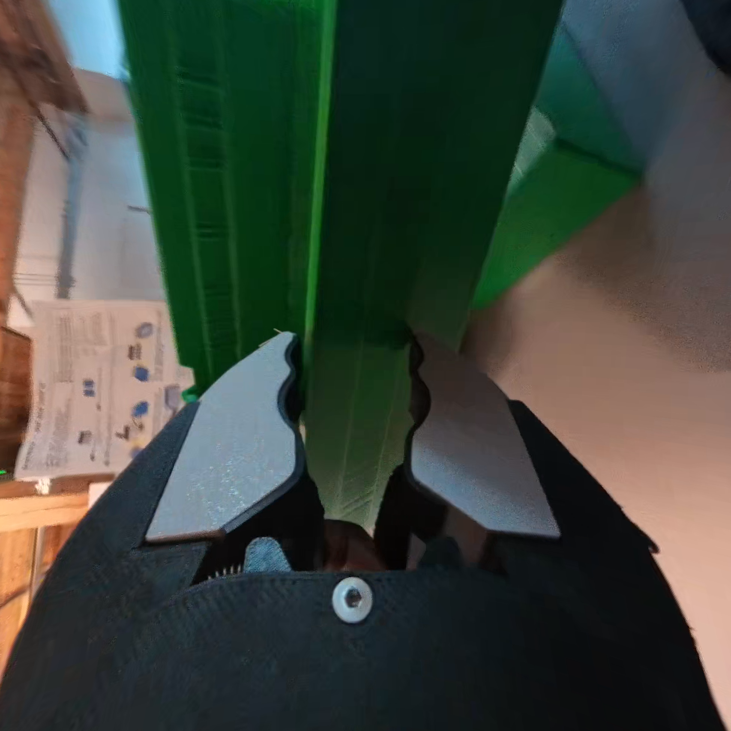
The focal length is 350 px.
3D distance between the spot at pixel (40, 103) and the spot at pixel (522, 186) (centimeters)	646.4
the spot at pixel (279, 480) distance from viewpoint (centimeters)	7.1
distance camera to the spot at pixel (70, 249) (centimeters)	404.5
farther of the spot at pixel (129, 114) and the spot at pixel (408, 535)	spot at pixel (129, 114)
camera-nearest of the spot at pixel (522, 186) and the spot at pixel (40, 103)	spot at pixel (522, 186)
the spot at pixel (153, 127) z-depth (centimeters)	21.0
